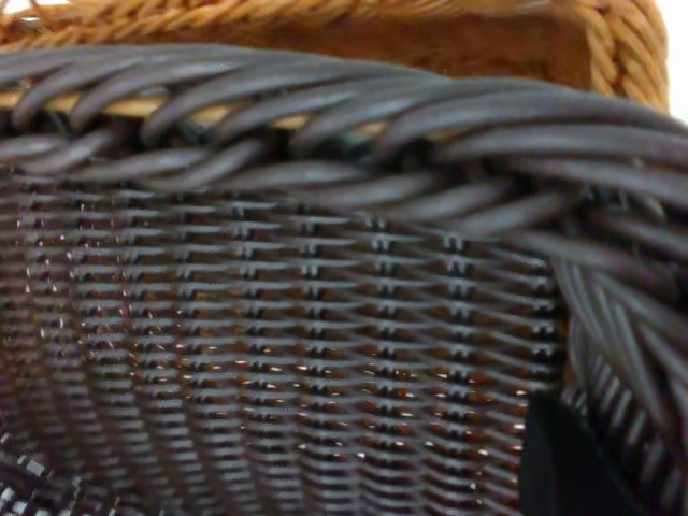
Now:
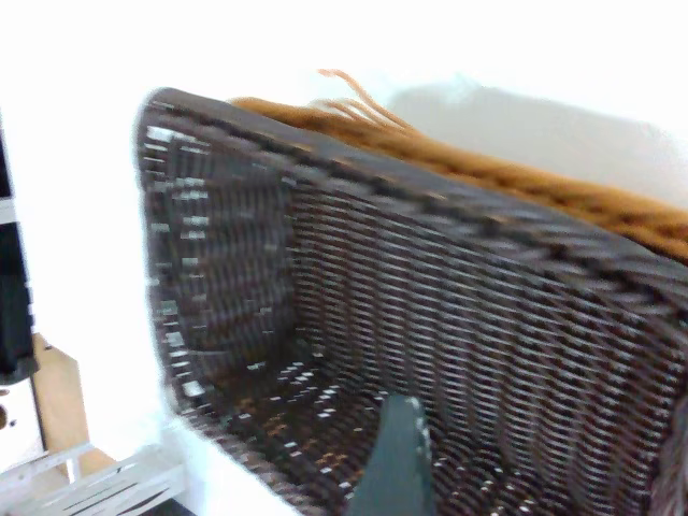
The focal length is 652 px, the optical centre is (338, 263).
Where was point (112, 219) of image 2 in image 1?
out of view
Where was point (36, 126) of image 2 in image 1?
out of view
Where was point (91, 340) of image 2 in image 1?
out of view
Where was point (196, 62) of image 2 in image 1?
out of view
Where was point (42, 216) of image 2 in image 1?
out of view
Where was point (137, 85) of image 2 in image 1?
out of view
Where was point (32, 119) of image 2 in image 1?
out of view
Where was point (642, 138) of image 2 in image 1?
out of view
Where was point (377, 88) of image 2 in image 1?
out of view
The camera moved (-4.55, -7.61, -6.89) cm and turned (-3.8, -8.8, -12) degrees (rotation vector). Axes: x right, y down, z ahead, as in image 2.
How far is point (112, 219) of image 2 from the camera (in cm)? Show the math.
Match in image 1: out of view, so can't triangulate
Depth by eye ≈ 70.9 cm
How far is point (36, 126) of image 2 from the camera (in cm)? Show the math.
Match in image 1: out of view, so can't triangulate
Depth by eye ≈ 77.1 cm
